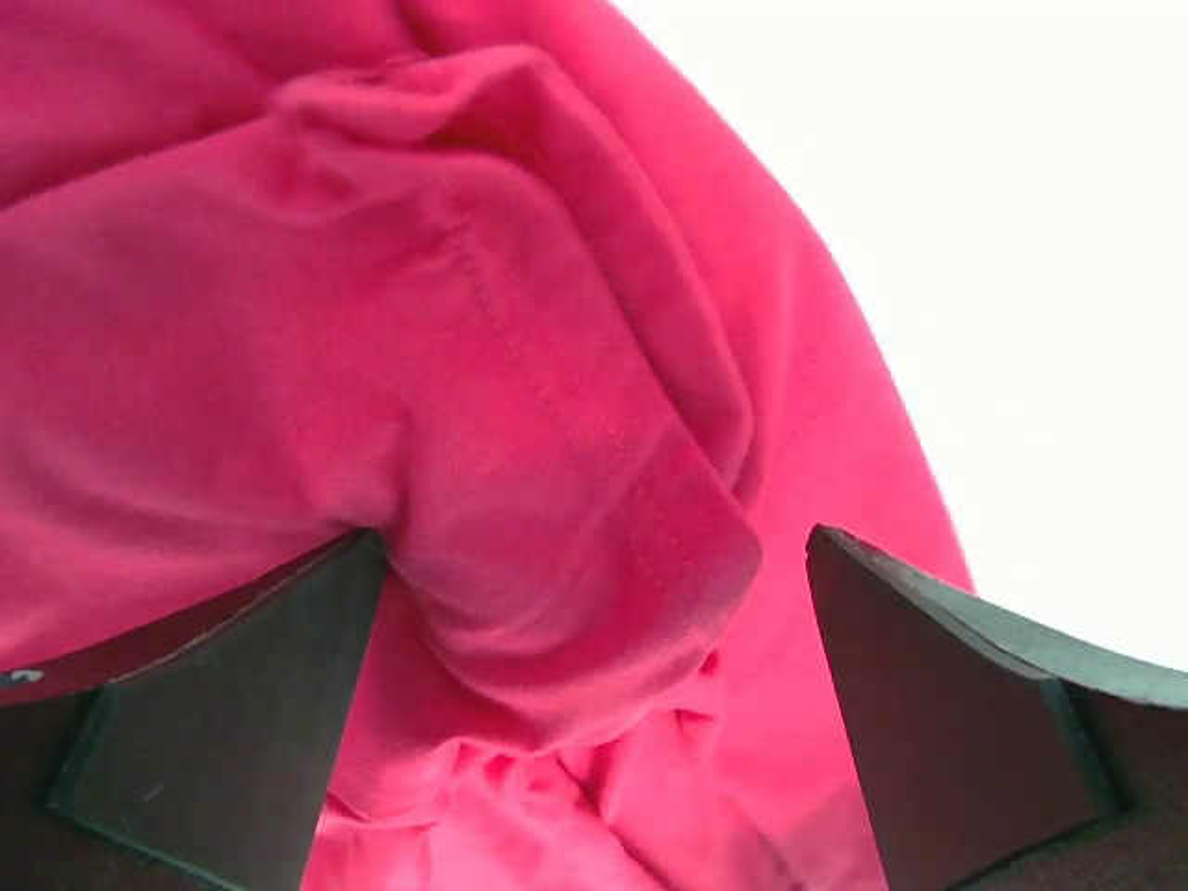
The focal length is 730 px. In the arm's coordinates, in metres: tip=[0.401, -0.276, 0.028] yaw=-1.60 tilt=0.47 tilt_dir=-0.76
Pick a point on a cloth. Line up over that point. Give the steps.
Cloth: pixel (435, 273)
Spot straight below the gripper: (590, 540)
Error right in the image ≈ -0.024 m
Error up in the image ≈ 0.054 m
Image right, in the arm's axes = (cos(yaw), sin(yaw)) = (cos(-1.60), sin(-1.60)) = (-0.029, -1.000)
Image up, in the arm's axes = (-sin(yaw), cos(yaw)) = (1.000, -0.029)
Move = error right × image right + error up × image up = -0.024 × (-0.029, -1.000) + 0.054 × (1.000, -0.029) = (0.055, 0.022) m
Goal = tip + move = (0.401, -0.276) + (0.055, 0.022) = (0.456, -0.254) m
Distance to move = √(0.055² + 0.022²) = 0.059 m
Lined up to begin with (within 0.02 m)? 0.059 ≥ 0.02, so no
